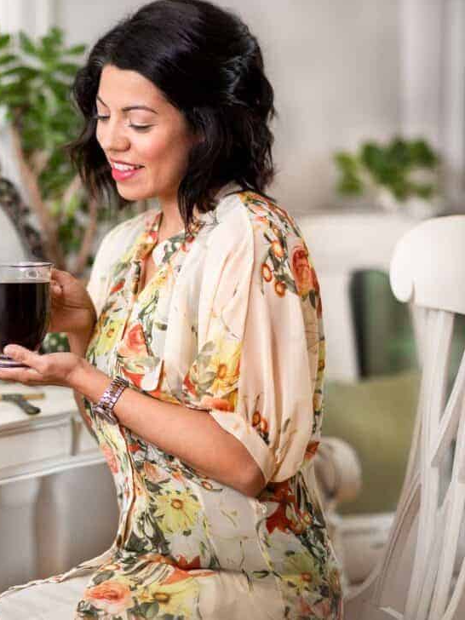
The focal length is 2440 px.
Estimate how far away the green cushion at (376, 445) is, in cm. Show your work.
Opposite edges: (372, 378), (372, 513)
Physical span: about 24.3 cm
Apparent span = 513 - 378 = 135 px
Depth = focal length * physical span / apparent span = 2440 * 24.3 / 135 = 439.2 cm
